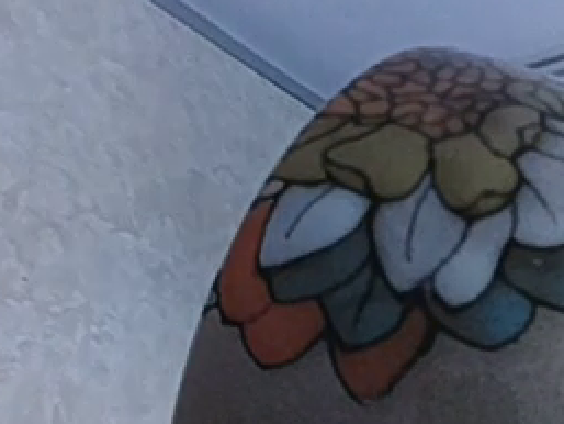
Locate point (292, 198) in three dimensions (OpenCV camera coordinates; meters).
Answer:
(0.001, -0.002, 0.092)

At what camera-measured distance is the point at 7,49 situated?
1.607ft

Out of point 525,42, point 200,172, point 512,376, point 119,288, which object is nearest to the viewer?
point 512,376

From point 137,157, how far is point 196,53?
155 millimetres

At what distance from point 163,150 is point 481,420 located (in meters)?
0.571

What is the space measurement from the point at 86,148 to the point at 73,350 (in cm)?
14.5

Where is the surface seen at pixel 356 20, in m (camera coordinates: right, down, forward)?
(0.077, -0.206, 0.819)

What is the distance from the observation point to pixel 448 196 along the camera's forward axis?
3.29 inches

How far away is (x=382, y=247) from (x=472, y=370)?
0.016m

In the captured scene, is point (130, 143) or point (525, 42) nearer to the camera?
point (130, 143)

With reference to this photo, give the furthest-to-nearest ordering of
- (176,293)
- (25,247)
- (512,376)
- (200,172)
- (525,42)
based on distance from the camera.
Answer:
1. (525,42)
2. (200,172)
3. (176,293)
4. (25,247)
5. (512,376)

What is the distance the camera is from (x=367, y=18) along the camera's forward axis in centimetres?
81.5

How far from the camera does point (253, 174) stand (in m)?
0.751

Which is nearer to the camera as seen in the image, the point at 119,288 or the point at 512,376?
the point at 512,376

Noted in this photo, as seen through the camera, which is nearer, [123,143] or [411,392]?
[411,392]

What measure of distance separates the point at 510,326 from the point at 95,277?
0.467 m

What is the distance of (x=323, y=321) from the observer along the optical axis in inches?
3.23

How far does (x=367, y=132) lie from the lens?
92 mm

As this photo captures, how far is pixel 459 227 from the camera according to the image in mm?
81

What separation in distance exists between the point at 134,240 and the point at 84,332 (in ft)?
0.311

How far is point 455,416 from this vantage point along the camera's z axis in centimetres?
7.5

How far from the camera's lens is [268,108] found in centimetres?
81.6

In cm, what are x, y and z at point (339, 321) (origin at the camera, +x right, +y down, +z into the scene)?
(0.6, 1.2, 8.1)
